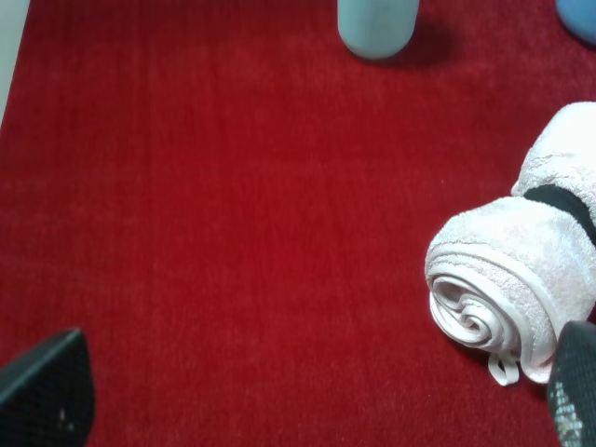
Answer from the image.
The point at (x=141, y=187) from the point at (x=466, y=33), distance in millimetres? Reply in plain English.
Answer: Straight line: 322 mm.
Measure the straight-line distance from the point at (x=219, y=31) to the point at (x=207, y=264). Answer in millimetres. Reply in plain English.
Answer: I'd say 248 mm.
How far is the point at (x=300, y=54) located from the point at (x=479, y=388) in millimetres? Reply in plain English.
Answer: Straight line: 323 mm.
